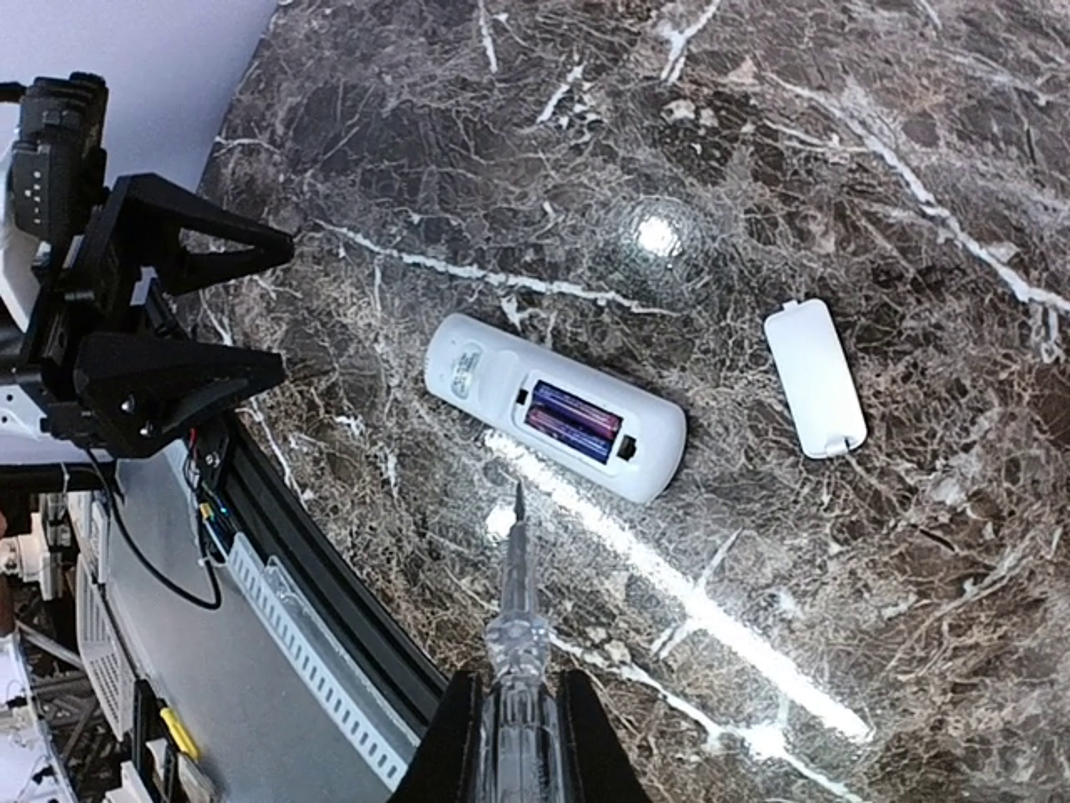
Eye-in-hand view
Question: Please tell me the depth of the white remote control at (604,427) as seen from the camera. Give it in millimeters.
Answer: around 240 millimeters

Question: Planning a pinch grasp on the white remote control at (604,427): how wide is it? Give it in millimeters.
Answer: around 43 millimeters

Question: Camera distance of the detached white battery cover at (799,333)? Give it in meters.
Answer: around 0.208 meters

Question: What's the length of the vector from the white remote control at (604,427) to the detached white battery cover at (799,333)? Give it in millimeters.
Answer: around 90 millimeters

